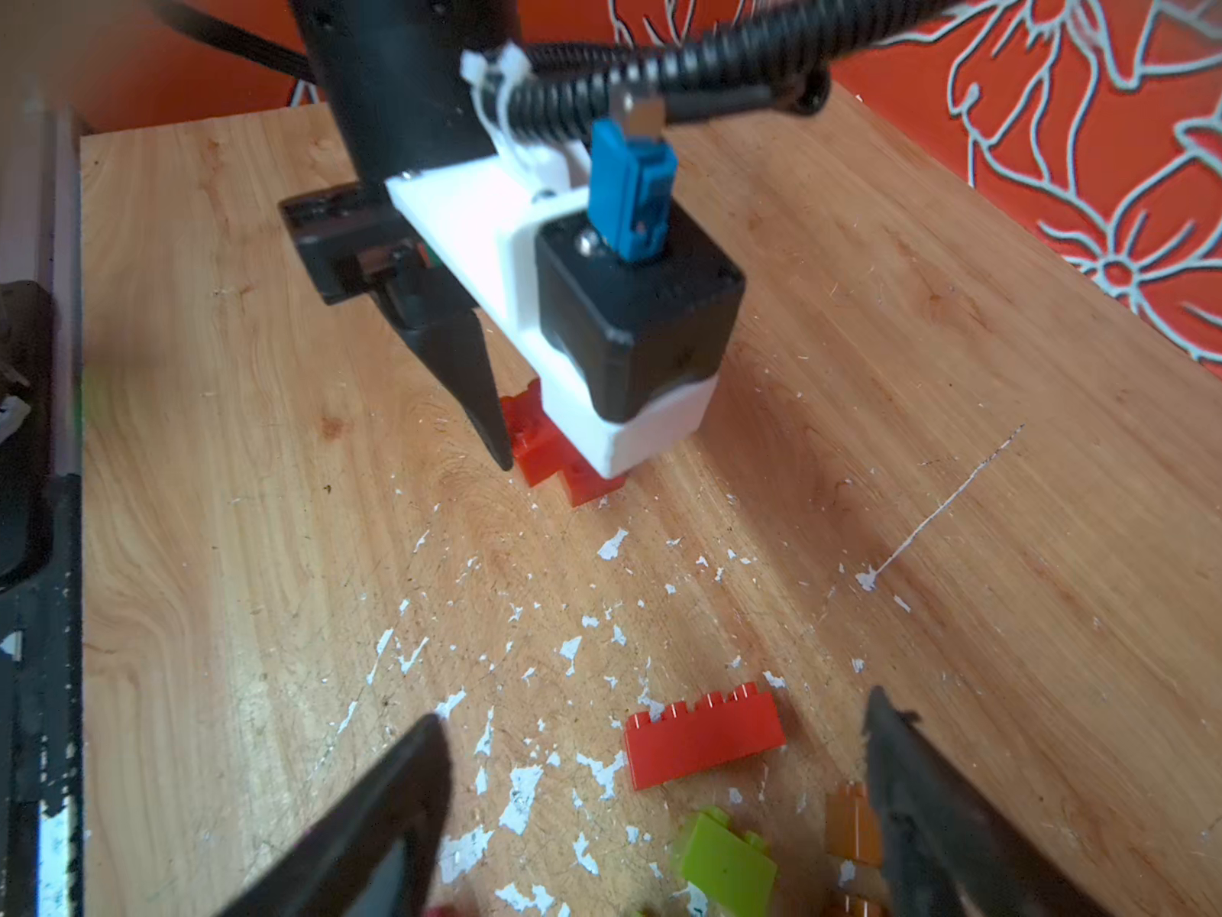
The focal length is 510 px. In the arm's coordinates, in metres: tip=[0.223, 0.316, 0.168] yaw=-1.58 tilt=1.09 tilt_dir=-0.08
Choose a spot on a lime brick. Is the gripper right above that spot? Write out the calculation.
Lime brick: pixel (726, 859)
Going straight down, the gripper lands at: (615, 796)
Gap right in the picture ~ 0.039 m
Gap up in the picture ~ -0.019 m
Picture right, in the arm's axes = (cos(yaw), sin(yaw)) = (cos(-1.58), sin(-1.58)) = (-0.009, -1.000)
Picture up, in the arm's axes = (-sin(yaw), cos(yaw)) = (1.000, -0.009)
Move = gap right * picture right + gap up * picture up = 0.039 * (-0.009, -1.000) + (-0.019) * (1.000, -0.009) = (-0.019, -0.039) m
Goal = tip + move = (0.223, 0.316) + (-0.019, -0.039) = (0.204, 0.277) m
Distance to move = sqrt((-0.019)**2 + (-0.039)**2) = 0.043 m
Lined up (within 0.02 m)? 0.043 >= 0.02, so no
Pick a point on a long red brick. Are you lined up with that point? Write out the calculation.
Long red brick: pixel (700, 736)
Going straight down, the gripper lands at: (615, 796)
Gap right in the picture ~ 0.032 m
Gap up in the picture ~ 0.018 m
Picture right, in the arm's axes = (cos(yaw), sin(yaw)) = (cos(-1.58), sin(-1.58)) = (-0.009, -1.000)
Picture up, in the arm's axes = (-sin(yaw), cos(yaw)) = (1.000, -0.009)
Move = gap right * picture right + gap up * picture up = 0.032 * (-0.009, -1.000) + 0.018 * (1.000, -0.009) = (0.018, -0.032) m
Goal = tip + move = (0.223, 0.316) + (0.018, -0.032) = (0.241, 0.284) m
Distance to move = sqrt(0.018**2 + (-0.032)**2) = 0.037 m
Lined up (within 0.02 m)? 0.037 >= 0.02, so no
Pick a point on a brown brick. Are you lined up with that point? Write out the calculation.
Brown brick: pixel (853, 825)
Going straight down, the gripper lands at: (615, 796)
Gap right in the picture ~ 0.093 m
Gap up in the picture ~ -0.009 m
Picture right, in the arm's axes = (cos(yaw), sin(yaw)) = (cos(-1.58), sin(-1.58)) = (-0.009, -1.000)
Picture up, in the arm's axes = (-sin(yaw), cos(yaw)) = (1.000, -0.009)
Move = gap right * picture right + gap up * picture up = 0.093 * (-0.009, -1.000) + (-0.009) * (1.000, -0.009) = (-0.010, -0.093) m
Goal = tip + move = (0.223, 0.316) + (-0.010, -0.093) = (0.213, 0.223) m
Distance to move = sqrt((-0.010)**2 + (-0.093)**2) = 0.094 m
Lined up (within 0.02 m)? 0.094 >= 0.02, so no
